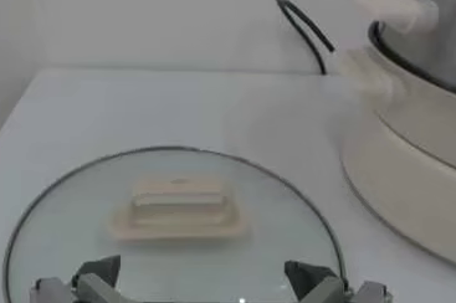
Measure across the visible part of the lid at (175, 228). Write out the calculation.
True span ≈ 27.4 cm
Edge pixels: (11, 241), (321, 217)
Apparent span = sqrt((321 - 11)^2 + (241 - 217)^2) = 311 px
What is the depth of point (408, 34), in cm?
31.5
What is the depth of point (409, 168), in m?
0.335
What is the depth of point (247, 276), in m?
0.319
